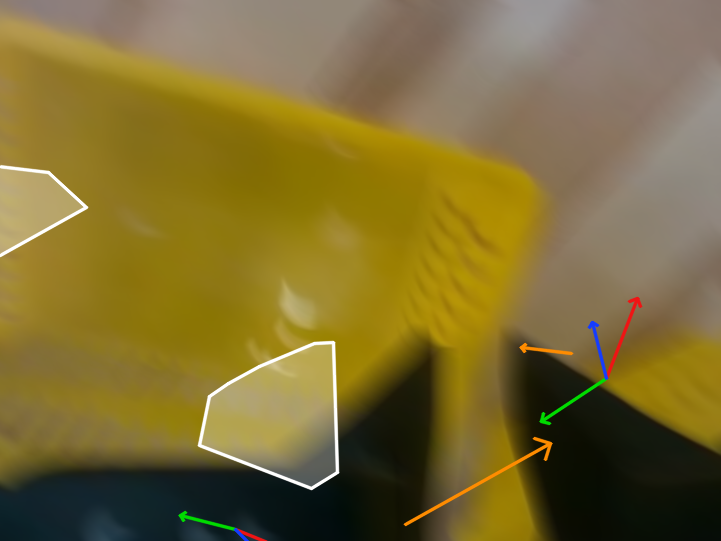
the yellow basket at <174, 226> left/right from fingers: left by 10 cm
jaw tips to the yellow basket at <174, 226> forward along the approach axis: 6 cm
